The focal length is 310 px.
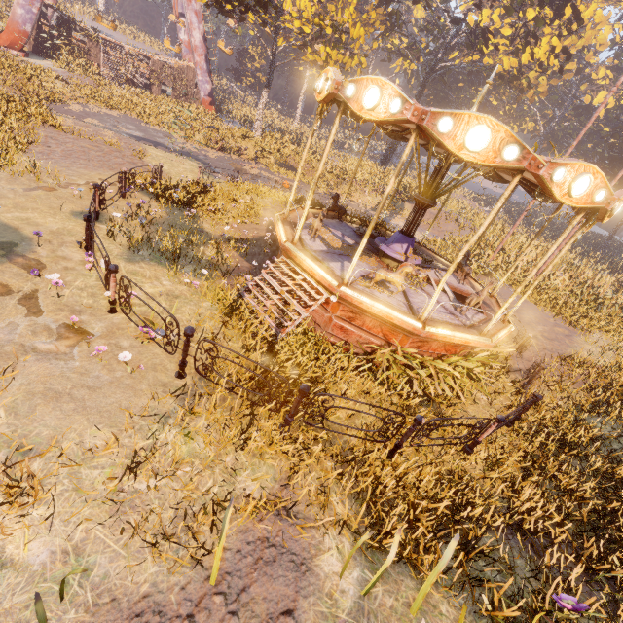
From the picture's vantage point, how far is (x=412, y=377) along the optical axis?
7398mm

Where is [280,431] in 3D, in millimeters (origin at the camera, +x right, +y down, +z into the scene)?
(-505, 1981, 5133)

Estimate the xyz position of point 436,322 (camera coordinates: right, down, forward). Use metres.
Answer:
(2.95, 0.26, 7.35)

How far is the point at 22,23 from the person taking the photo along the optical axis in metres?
23.4

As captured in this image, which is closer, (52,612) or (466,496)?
(52,612)

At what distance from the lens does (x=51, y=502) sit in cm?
344

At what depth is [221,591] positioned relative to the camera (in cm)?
331

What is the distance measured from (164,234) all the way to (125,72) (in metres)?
29.6

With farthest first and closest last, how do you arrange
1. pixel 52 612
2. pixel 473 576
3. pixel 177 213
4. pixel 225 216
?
pixel 225 216
pixel 177 213
pixel 473 576
pixel 52 612

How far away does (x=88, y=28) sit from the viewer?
26734 millimetres

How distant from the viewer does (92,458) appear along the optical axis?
3869 mm

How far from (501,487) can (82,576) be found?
639 cm

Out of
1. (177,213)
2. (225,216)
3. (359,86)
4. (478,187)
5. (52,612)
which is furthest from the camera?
(478,187)

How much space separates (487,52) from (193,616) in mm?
39325

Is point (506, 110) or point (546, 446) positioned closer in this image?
point (546, 446)

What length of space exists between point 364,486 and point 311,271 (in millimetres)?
4549

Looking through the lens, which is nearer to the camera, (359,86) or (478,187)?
(359,86)

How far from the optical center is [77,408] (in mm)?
4289

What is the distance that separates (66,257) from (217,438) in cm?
535

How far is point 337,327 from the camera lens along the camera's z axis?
785 centimetres

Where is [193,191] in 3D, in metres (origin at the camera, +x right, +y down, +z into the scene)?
(-4.54, -4.62, 11.97)

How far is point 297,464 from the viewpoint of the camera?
16.4ft

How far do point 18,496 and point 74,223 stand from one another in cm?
687
